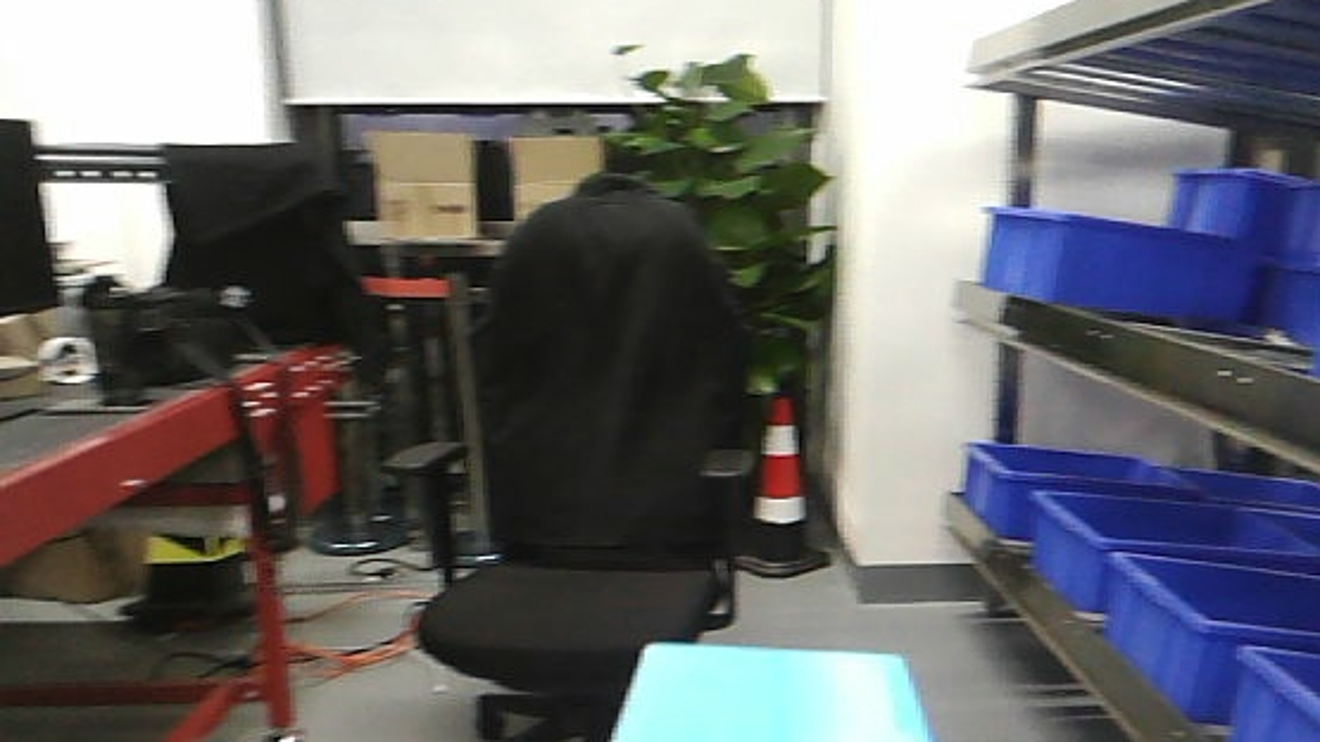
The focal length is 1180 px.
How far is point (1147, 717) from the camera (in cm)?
184.2
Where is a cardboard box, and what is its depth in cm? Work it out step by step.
Position in the image: (424, 172)
Edges: (420, 132), (425, 239)
Size in the image = sqrt((425 - 420)^2 + (239 - 132)^2) = 107 px
Real size: about 27.7 cm
Distance from the camera = focal length * real size / size in the image = 1180 * 27.7 / 107 = 305.5 cm
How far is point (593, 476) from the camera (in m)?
2.276
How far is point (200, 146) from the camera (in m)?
2.371
